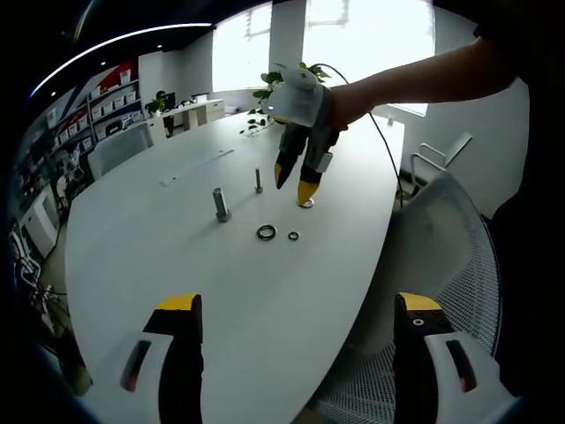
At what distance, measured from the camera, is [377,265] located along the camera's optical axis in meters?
0.296

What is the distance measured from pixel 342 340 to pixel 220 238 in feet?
0.870

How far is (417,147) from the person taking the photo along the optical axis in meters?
1.939

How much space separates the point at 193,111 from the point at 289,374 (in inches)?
156.62

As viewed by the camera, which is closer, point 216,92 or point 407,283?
point 407,283

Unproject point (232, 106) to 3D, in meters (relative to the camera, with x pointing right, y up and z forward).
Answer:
(-1.355, 2.406, 3.461)

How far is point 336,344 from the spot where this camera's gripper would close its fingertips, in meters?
0.142

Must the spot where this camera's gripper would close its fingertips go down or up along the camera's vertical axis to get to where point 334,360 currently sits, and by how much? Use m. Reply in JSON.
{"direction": "down", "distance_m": 0.122}

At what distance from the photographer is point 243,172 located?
518 millimetres

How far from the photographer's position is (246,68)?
108.52 inches

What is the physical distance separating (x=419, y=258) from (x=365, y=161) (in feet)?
1.473

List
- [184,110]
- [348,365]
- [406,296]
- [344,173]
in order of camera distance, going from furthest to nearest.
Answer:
[184,110] > [344,173] > [348,365] > [406,296]

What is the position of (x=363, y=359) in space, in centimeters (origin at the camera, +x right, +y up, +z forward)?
(8.9, -18.5, 17.5)

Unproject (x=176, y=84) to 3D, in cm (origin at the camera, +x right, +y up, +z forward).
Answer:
(-347.6, 386.2, 364.6)

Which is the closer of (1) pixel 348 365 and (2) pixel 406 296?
(2) pixel 406 296

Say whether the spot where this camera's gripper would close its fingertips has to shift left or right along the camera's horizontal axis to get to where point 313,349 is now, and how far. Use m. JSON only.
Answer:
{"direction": "right", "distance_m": 0.021}

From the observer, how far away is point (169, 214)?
0.370 m

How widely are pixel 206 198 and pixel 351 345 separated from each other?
0.425m

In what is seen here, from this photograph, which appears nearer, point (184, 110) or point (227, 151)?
point (227, 151)

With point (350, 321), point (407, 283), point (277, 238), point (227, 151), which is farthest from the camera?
point (227, 151)

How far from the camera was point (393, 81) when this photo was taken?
0.188 meters

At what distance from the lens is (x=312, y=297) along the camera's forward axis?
0.247m

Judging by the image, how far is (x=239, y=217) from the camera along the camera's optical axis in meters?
0.369

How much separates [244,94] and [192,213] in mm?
3795

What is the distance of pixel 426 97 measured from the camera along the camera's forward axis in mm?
187

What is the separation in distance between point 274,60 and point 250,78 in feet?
2.425

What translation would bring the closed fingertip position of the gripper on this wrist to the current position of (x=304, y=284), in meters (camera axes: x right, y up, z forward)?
(0.012, -0.044, 0.147)
